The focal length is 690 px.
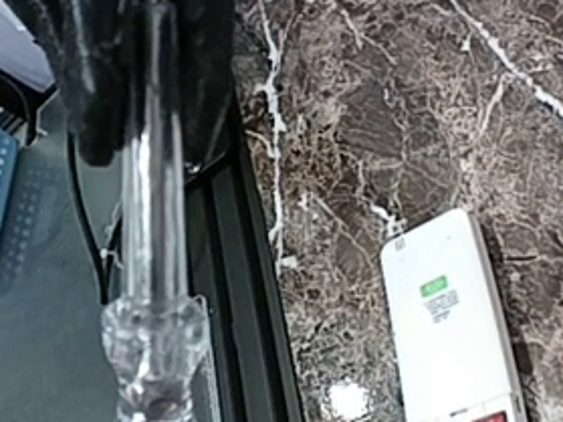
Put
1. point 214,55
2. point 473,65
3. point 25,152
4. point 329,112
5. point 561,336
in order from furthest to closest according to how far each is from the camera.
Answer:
point 25,152 > point 329,112 > point 473,65 > point 561,336 > point 214,55

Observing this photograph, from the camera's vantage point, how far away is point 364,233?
1.325ft

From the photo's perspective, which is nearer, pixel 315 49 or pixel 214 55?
pixel 214 55

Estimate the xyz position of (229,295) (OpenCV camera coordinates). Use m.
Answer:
(-0.034, 0.056, 0.455)

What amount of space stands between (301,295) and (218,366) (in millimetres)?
72

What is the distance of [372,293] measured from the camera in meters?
0.382

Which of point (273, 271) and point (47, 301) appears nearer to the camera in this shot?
point (273, 271)

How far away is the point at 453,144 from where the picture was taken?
387 mm

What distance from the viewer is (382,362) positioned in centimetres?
36.0

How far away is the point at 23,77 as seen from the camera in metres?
0.778

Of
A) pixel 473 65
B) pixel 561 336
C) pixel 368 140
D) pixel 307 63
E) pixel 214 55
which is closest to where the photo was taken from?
pixel 214 55

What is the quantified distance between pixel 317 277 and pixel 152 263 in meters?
0.337

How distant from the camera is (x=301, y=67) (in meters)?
0.503

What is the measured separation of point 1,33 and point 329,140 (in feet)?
1.527

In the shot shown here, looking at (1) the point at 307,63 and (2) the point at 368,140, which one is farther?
(1) the point at 307,63

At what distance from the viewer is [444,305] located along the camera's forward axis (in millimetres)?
330

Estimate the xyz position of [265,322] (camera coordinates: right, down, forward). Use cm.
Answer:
(-0.9, 6.8, 42.4)

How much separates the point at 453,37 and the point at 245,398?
10.01 inches

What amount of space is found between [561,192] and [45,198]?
0.519 metres

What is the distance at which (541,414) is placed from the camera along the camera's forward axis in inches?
11.49

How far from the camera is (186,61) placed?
2.95 inches

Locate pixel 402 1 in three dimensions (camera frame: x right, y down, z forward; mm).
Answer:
(86, -142, 458)

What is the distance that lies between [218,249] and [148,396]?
40.0 centimetres
